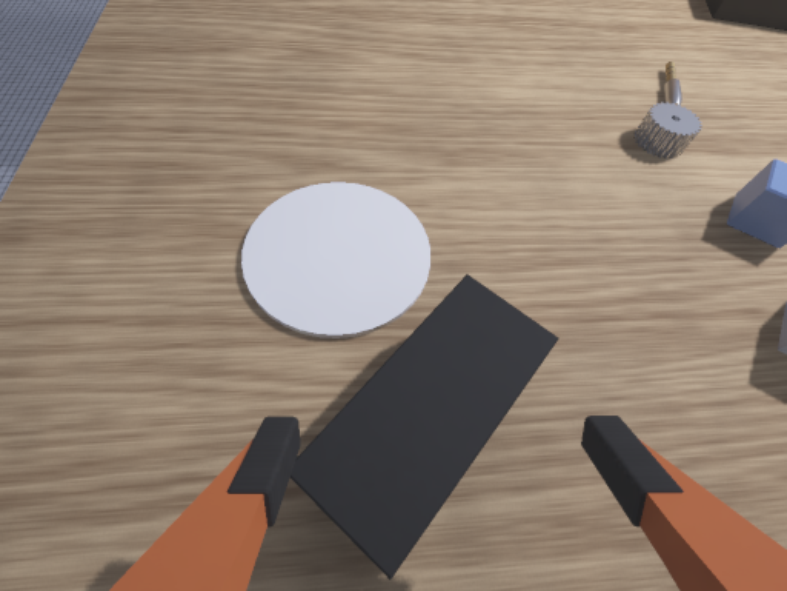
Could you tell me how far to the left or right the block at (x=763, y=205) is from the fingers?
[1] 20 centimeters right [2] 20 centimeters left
[1]
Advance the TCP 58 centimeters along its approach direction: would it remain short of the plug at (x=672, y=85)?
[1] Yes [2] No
[2]
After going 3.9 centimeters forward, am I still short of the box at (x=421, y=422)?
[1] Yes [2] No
[2]
